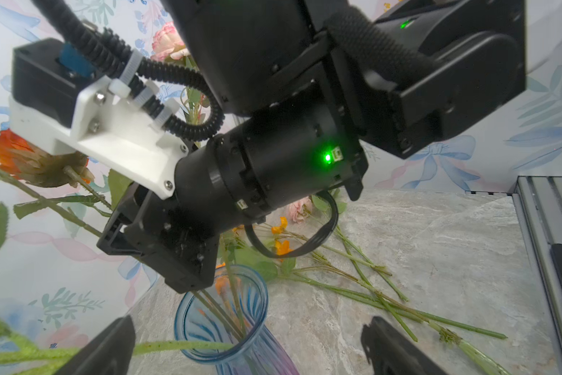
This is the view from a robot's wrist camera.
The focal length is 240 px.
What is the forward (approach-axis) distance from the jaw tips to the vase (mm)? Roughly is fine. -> 89 mm
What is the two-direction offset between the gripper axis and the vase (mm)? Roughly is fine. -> 12 mm right, 194 mm down
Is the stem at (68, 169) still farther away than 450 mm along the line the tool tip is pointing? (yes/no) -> no
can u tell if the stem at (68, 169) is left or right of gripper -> left
